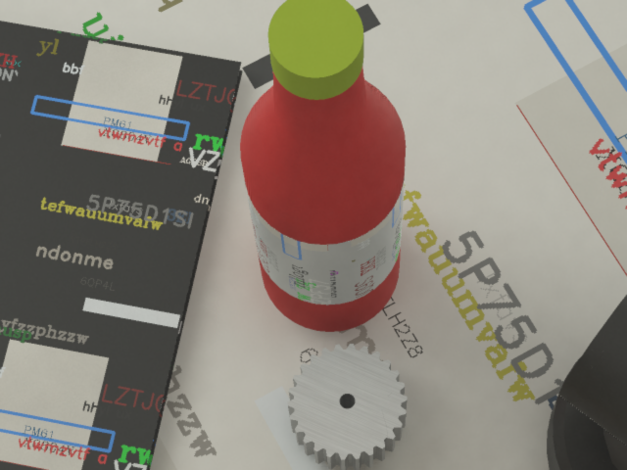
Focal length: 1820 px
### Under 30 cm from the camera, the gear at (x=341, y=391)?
no

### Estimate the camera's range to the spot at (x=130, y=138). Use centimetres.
79.9

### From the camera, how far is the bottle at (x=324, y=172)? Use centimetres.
62.6

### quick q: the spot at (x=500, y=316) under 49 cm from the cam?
no

